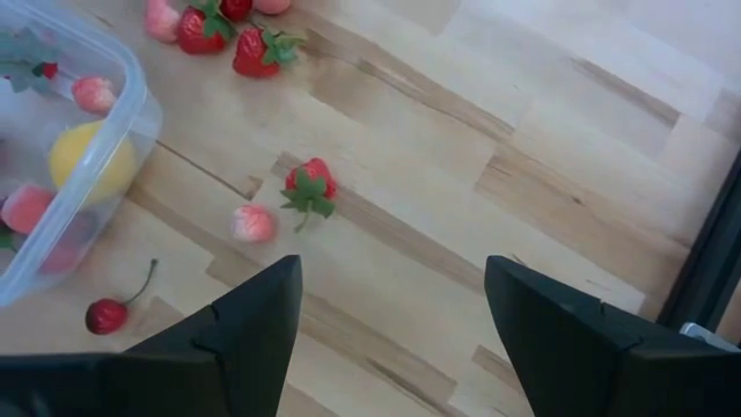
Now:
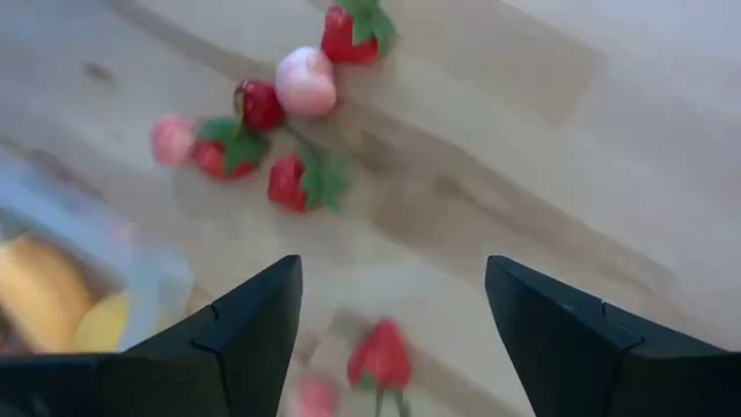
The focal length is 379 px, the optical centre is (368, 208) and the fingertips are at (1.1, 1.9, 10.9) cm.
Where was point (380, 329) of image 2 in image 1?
[311, 162]
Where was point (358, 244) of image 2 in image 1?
[300, 106]
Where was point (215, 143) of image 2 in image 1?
[199, 10]
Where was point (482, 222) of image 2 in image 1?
[390, 93]
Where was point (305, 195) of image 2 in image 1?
[264, 50]
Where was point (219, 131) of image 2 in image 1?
[202, 6]
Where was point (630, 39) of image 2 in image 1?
out of view
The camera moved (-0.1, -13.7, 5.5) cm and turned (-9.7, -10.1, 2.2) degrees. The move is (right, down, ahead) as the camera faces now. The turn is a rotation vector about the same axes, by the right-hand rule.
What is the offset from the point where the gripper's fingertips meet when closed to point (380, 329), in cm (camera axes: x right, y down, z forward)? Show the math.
In image 1: (311, 162)
Lens distortion: small
With the camera's turn undone = (311, 162) rotated by (9.7, 10.1, -2.2) degrees = (375, 97)
Shift in y = 97 - 329 = -232 px
Pixels from centre = 97 - 208 = -111 px
Depth = (focal length * move down - pixels from centre * move ahead) / shift = (379 * (-13.7) - (-111) * 5.5) / (-232) = (-5192.3 - (-610.5)) / (-232) = -4581.8 / (-232) = 19.7 cm
Right of the camera = (x - centre x) * depth / focal length = (380 - 368) * 19.7 / 379 = 0.6 cm
Down from the camera = (y - centre y) * depth / focal length = (329 - 208) * 19.7 / 379 = 6.3 cm
From the fingertips = (right, down, depth) - fingertips = (0.6, 6.3, 19.7) - (1.1, 1.9, 10.9) = (-0.5, 4.4, 8.8) cm
Between the fingers? no
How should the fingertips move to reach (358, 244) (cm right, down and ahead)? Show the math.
In image 1: (300, 106)
Lens distortion: small
With the camera's turn undone = (300, 106) rotated by (9.7, 10.1, -2.2) degrees = (360, 37)
Shift in y = 37 - 244 = -207 px
Pixels from centre = 37 - 208 = -171 px
Depth = (focal length * move down - pixels from centre * move ahead) / shift = (379 * (-13.7) - (-171) * 5.5) / (-207) = (-5192.3 - (-940.5)) / (-207) = -4251.8 / (-207) = 20.5 cm
Right of the camera = (x - centre x) * depth / focal length = (358 - 368) * 20.5 / 379 = -0.5 cm
Down from the camera = (y - centre y) * depth / focal length = (244 - 208) * 20.5 / 379 = 1.9 cm
From the fingertips = (right, down, depth) - fingertips = (-0.5, 1.9, 20.5) - (1.1, 1.9, 10.9) = (-1.6, 0.0, 9.6) cm
Between the fingers? no
